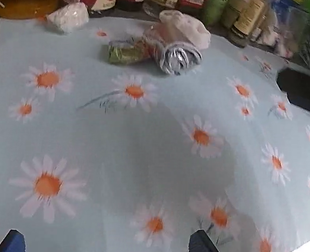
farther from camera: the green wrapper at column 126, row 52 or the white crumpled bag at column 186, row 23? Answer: white crumpled bag
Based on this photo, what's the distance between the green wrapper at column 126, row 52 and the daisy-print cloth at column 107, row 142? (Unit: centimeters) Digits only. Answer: 13.3
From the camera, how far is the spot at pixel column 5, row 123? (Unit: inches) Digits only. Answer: 8.5
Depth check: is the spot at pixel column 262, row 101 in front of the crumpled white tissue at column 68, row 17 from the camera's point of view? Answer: No.
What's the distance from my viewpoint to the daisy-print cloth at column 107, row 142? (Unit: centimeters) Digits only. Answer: 24.6
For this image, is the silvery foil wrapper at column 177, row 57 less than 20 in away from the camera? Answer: Yes.
